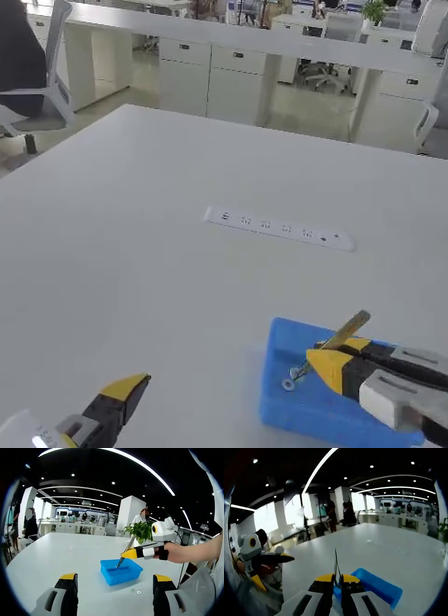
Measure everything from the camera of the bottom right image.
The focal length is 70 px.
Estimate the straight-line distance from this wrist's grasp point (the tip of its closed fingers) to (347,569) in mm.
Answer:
194

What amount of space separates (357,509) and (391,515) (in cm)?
299.8

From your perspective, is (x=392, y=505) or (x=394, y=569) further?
(x=392, y=505)

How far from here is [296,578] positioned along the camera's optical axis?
263 mm

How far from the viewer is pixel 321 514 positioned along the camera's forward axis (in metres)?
1.798

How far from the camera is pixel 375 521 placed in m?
2.741

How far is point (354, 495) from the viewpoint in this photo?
4.244 metres

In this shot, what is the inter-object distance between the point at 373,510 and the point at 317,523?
4173mm

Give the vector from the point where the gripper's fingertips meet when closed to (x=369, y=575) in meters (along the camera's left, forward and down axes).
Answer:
(-0.098, 0.069, 0.057)

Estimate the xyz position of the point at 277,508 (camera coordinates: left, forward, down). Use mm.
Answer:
(3108, 2762, -1534)

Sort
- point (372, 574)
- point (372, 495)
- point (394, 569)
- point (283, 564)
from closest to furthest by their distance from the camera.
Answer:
point (372, 574)
point (394, 569)
point (283, 564)
point (372, 495)

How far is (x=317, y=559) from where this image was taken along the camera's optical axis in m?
0.399

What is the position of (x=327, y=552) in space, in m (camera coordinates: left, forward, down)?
(0.058, 0.456, 0.094)

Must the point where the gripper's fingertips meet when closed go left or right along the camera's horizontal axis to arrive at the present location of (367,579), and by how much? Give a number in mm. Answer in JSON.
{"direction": "right", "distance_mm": 99}

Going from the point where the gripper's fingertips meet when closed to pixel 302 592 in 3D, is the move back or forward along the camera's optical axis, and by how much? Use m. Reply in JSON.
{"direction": "back", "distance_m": 0.077}

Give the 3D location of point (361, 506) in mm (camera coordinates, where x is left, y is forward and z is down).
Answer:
(-1766, 4708, -2178)

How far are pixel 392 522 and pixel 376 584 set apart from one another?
2.464 meters

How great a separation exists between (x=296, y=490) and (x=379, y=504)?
19.685 ft

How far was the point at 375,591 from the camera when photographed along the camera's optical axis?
164 mm

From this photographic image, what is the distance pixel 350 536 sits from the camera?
66.3cm

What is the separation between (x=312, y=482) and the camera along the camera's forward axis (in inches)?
98.78

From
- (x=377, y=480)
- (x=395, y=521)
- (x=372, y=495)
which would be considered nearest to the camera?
(x=395, y=521)

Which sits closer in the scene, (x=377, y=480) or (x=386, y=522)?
(x=386, y=522)

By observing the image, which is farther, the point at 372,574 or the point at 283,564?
the point at 283,564

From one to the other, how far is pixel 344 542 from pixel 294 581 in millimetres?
432

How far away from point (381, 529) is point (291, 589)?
915 millimetres

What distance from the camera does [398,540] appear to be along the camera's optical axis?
1.445ft
